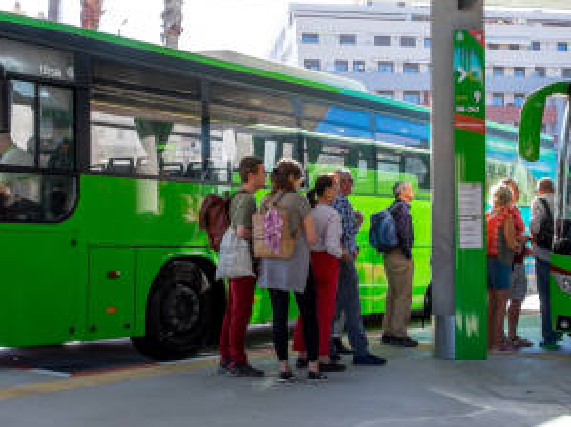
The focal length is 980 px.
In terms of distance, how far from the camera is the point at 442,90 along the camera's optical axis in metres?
9.92

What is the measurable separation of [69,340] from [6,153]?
1.75 m

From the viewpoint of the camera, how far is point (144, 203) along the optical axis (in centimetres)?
939

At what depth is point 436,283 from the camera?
392 inches

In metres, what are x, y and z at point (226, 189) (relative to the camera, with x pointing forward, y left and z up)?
(10.42, 0.63, 0.26)

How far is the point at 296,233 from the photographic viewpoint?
8.00 meters

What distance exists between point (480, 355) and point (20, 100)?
5.06m

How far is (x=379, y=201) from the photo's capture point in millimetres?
12568

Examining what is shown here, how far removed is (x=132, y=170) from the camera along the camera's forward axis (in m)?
9.31

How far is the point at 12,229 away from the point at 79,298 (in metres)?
0.89

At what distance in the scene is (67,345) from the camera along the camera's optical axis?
11.0 metres

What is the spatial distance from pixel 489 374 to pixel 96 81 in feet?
14.7

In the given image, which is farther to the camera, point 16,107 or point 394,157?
point 394,157

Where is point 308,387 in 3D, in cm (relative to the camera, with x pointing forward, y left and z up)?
(794, -19, -141)

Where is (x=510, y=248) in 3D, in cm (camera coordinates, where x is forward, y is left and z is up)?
(1042, -241, -38)

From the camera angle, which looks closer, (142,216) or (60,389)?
(60,389)

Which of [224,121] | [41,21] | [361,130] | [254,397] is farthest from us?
[361,130]

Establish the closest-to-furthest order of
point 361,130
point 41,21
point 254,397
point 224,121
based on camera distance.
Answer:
point 254,397, point 41,21, point 224,121, point 361,130

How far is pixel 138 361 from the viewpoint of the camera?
9.67m

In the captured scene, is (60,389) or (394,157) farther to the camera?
(394,157)

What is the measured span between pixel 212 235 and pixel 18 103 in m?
2.04

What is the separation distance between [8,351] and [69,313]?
1.99 meters

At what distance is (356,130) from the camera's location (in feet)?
40.3
